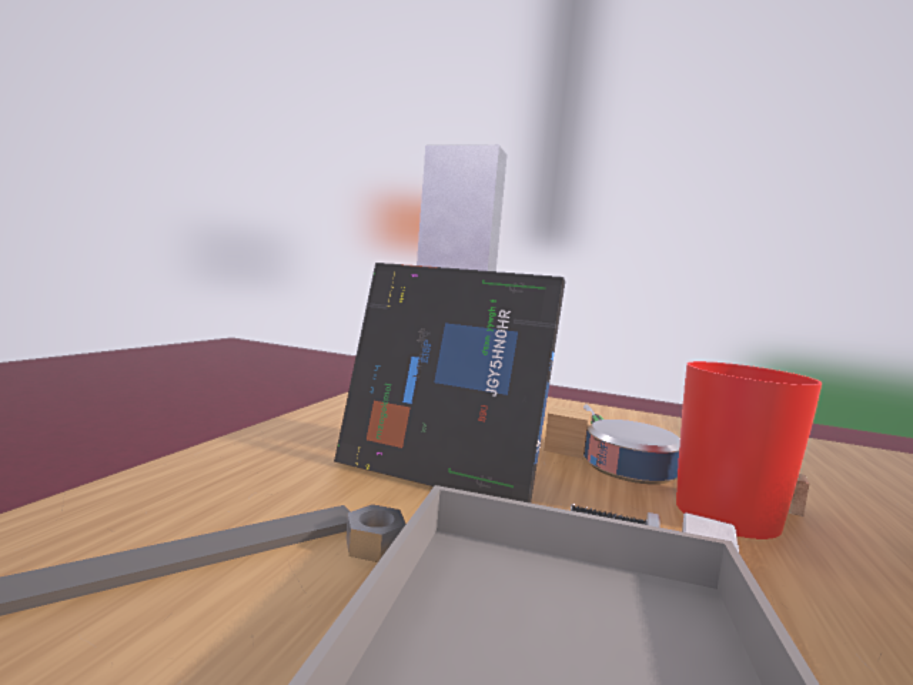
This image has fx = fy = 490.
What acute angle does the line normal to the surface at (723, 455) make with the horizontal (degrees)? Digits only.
4
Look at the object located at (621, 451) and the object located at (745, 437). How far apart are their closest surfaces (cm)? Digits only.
1.6
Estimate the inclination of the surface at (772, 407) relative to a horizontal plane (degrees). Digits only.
87
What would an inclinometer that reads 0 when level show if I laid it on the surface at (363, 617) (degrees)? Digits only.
89
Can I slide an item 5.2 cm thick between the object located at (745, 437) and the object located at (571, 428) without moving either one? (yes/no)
yes
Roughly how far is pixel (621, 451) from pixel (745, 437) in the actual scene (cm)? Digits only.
11.0
